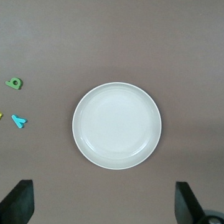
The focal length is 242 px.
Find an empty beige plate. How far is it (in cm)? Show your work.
Position in the image: (117, 126)
Opposite edges: (72, 126), (161, 126)
Span in the image = 161 − 72 = 89 px
Real span ≈ 19.8 cm
Depth = focal length × real span / span in the image = 242 × 19.8 / 89 = 53.8 cm
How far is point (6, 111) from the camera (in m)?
0.558
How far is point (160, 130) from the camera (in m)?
0.537
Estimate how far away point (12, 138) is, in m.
0.566
